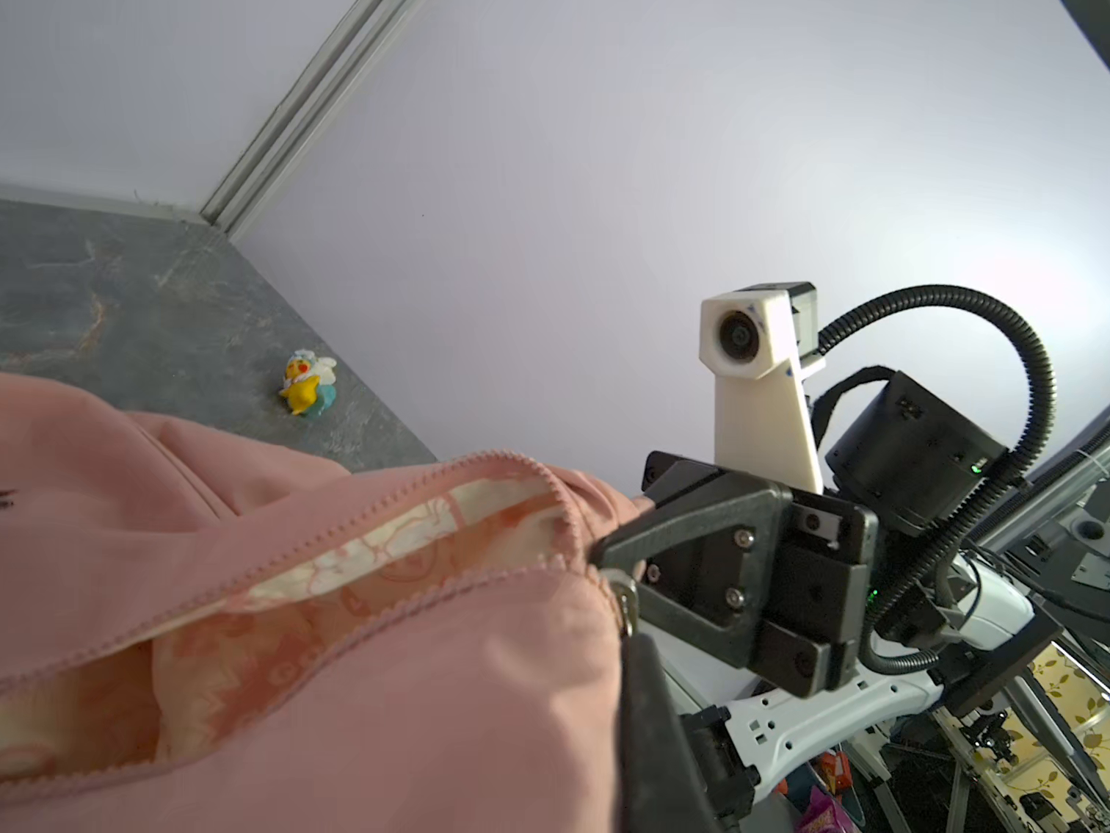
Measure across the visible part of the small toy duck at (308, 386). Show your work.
Physical size ~ 6.0 cm
Opposite edges: (301, 415), (317, 357)
Size in the image = sqrt((317 - 301)**2 + (415 - 357)**2) = 60 px
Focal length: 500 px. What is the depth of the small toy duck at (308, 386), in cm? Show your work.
Depth = focal length * physical size / size in the image = 500 * 6.0 / 60 = 50.0 cm
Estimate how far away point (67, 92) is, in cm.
43.0
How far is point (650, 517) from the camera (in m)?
0.17
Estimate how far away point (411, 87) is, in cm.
63.2
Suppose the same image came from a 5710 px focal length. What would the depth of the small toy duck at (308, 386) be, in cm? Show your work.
Depth = focal length * physical size / size in the image = 5710 * 6.0 / 60 = 571.0 cm
